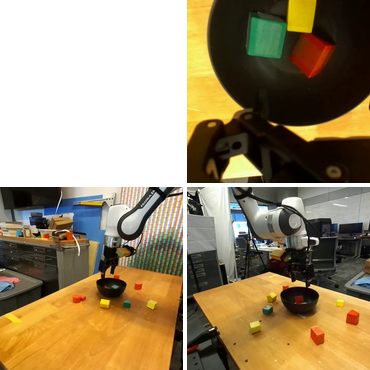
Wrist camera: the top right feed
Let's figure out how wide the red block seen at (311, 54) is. Something like 4.3 cm.
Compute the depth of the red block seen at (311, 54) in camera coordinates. Looks like 21.5 cm.
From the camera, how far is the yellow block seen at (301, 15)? Its depth is about 18.8 cm.
